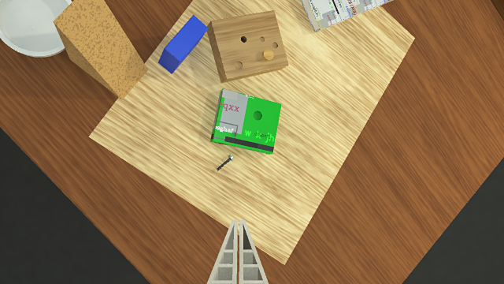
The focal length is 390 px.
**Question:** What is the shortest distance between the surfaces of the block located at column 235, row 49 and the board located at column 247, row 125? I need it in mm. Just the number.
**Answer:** 10

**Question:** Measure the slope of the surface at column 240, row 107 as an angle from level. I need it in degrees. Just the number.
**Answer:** 0

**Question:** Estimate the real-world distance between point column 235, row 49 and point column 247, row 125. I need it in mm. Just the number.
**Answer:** 99

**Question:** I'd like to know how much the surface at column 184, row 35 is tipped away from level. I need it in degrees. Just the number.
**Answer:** 0

